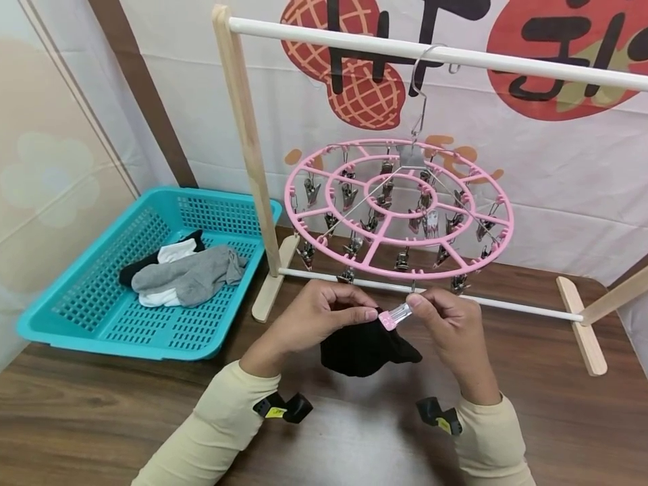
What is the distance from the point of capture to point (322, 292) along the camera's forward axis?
13.91 inches

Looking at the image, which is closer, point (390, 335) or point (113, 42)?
point (390, 335)

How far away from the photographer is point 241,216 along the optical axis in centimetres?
70.0

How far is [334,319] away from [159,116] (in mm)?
506

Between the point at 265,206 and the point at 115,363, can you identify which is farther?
the point at 115,363

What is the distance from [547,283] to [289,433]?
1.924ft

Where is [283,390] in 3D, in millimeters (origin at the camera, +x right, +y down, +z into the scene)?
(-61, 252, 512)

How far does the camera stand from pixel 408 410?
0.476m

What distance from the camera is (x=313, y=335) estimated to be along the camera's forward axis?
0.339 metres

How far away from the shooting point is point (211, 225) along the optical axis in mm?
720

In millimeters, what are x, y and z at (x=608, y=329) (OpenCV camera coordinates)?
(547, 185, 564)

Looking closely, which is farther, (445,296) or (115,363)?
(115,363)

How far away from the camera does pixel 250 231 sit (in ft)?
2.345

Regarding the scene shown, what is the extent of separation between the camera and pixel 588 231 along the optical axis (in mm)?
563

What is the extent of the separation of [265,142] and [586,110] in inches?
19.48

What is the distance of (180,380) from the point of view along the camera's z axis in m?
0.514

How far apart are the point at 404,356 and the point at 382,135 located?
0.367 m

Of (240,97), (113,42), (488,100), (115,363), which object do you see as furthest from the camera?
(115,363)

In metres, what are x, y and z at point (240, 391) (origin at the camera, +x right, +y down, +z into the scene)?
(-0.081, 0.164, 0.335)

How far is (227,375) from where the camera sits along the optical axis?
344 millimetres

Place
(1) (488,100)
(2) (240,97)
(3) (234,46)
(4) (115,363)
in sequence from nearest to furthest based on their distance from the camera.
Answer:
(3) (234,46) < (2) (240,97) < (1) (488,100) < (4) (115,363)

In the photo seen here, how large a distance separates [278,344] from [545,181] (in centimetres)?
52.3

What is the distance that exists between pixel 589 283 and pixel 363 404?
21.46 inches
